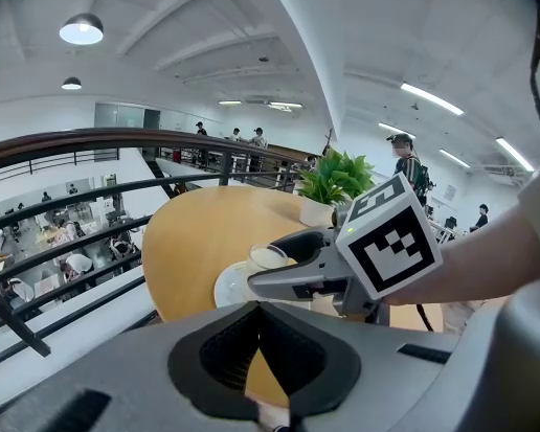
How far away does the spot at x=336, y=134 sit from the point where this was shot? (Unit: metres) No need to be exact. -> 4.66 m
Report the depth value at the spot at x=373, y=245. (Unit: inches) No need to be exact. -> 4 in
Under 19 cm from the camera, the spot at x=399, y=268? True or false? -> true
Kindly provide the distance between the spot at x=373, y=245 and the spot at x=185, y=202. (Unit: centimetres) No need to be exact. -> 54 cm
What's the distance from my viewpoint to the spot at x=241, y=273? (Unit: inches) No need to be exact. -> 10 in
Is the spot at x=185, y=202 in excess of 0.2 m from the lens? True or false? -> true
